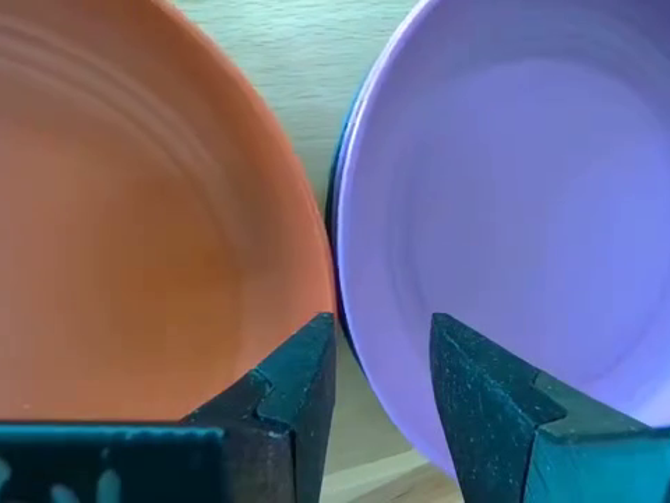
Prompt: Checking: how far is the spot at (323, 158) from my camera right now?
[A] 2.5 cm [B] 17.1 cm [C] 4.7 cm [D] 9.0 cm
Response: [B]

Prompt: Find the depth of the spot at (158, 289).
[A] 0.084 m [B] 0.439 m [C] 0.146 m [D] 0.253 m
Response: [C]

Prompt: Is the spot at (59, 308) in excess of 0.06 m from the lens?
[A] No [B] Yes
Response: [B]

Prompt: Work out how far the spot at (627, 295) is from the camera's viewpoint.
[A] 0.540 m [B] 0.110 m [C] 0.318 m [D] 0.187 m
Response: [D]

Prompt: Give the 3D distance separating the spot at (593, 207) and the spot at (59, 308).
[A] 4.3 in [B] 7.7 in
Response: [B]

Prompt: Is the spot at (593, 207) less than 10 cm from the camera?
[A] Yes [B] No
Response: [B]

